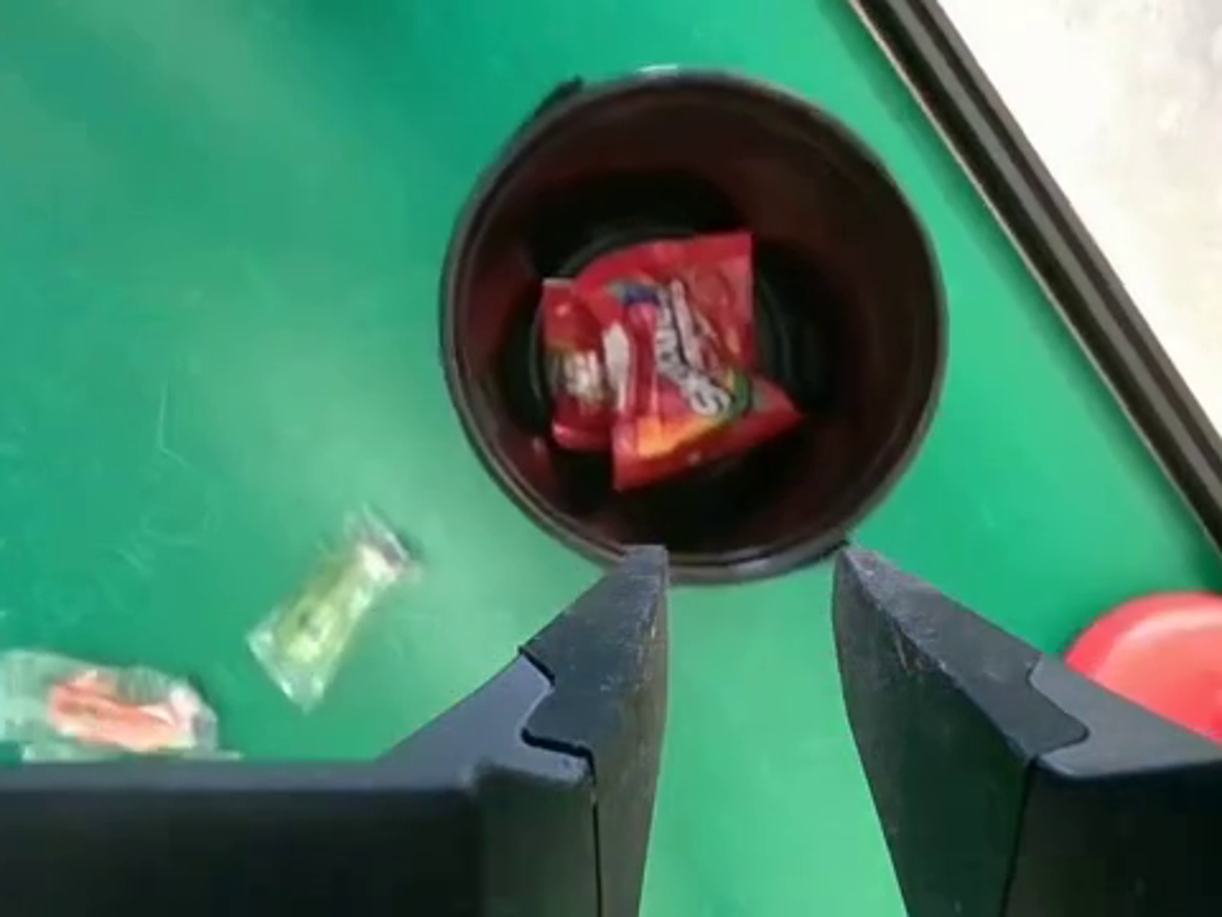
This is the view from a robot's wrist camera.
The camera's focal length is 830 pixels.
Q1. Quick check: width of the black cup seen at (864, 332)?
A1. 14.6 cm

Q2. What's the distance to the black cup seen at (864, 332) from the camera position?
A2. 29.2 cm

